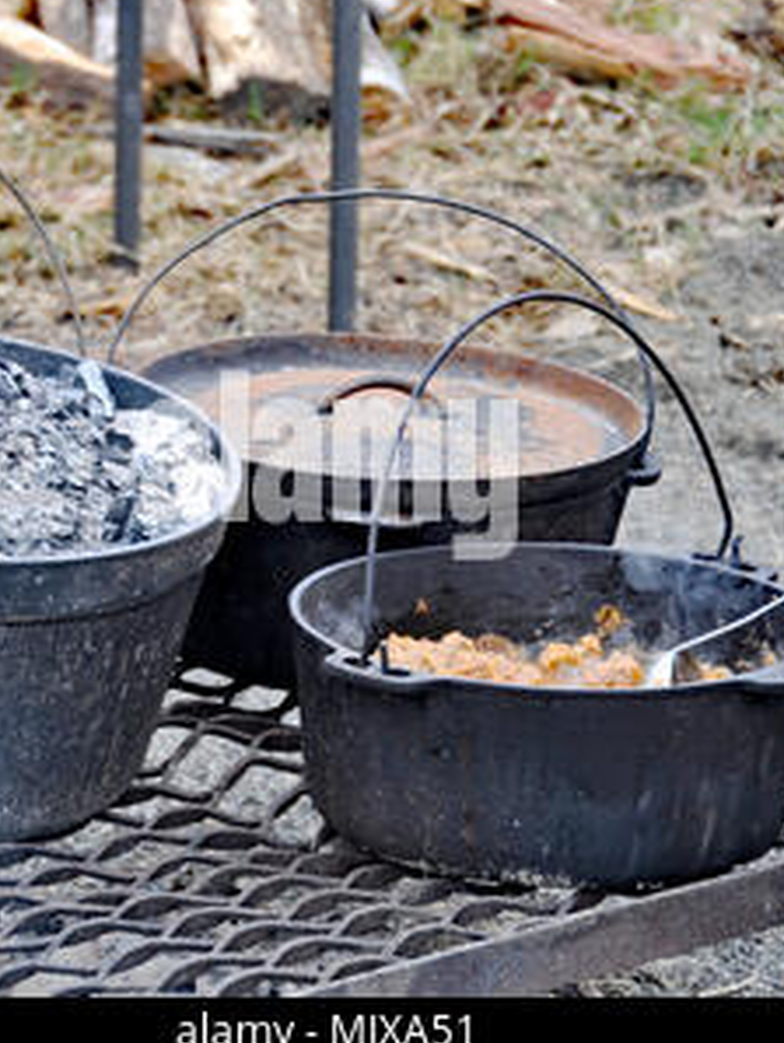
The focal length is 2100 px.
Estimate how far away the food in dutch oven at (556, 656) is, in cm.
232.2
